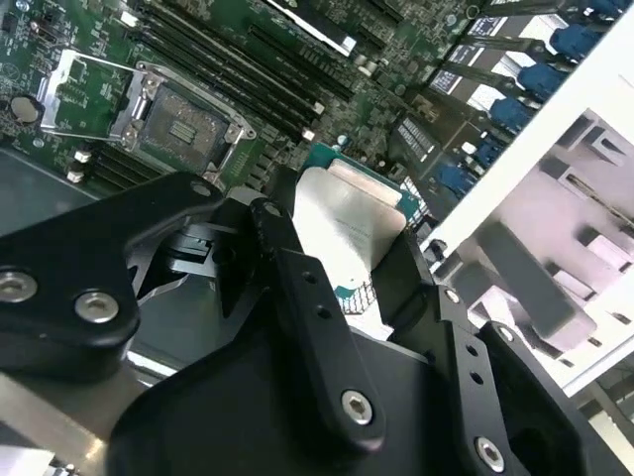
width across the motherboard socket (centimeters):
8
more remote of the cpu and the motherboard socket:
motherboard socket
